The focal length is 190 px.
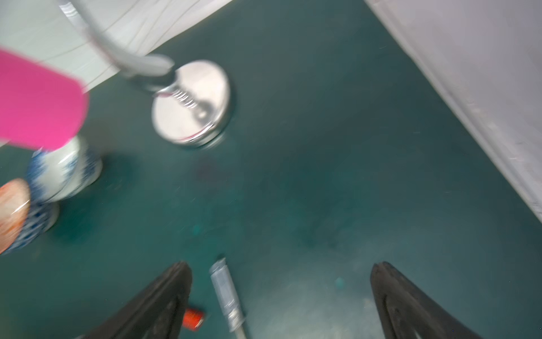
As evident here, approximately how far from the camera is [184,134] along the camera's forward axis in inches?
12.52

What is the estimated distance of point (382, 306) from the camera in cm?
8.7

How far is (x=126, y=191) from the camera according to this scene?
0.344 meters

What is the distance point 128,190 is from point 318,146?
13.47 inches

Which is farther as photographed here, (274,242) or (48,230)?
(48,230)

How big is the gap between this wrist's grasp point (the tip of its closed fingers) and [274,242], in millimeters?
172

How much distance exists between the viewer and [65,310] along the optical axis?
31.1 centimetres

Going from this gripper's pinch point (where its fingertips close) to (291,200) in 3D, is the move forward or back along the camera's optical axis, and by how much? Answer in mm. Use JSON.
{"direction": "forward", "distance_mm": 175}

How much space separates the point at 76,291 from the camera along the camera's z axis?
0.315 m

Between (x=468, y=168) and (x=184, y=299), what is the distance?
0.314 metres

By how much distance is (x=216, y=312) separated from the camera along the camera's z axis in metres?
0.254

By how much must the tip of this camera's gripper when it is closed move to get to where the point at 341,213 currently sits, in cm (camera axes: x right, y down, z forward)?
(8.3, 0.7, 15.4)

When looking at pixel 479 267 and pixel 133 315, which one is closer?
pixel 133 315

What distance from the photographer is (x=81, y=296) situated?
310 millimetres

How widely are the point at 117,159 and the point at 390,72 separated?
50.2 centimetres

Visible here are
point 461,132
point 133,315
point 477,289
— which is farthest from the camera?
point 461,132

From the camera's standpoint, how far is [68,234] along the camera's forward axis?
13.81 inches

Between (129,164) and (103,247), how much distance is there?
138mm

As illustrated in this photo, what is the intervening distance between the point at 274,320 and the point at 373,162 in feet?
0.747

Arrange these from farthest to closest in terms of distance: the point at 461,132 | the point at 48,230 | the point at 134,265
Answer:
the point at 48,230 > the point at 134,265 > the point at 461,132

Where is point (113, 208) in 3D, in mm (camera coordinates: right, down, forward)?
(-288, 70, 342)

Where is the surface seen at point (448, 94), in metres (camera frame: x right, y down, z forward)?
(0.234, -0.090, 0.255)

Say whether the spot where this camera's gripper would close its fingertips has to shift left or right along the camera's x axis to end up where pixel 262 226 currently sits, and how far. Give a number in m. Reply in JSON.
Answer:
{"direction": "left", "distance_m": 0.022}

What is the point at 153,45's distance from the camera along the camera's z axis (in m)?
0.441

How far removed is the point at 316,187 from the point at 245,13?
0.356 metres

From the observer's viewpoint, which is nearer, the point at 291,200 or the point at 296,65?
the point at 291,200

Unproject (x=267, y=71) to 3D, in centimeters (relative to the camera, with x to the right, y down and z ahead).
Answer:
(-1.1, -15.6, 33.7)
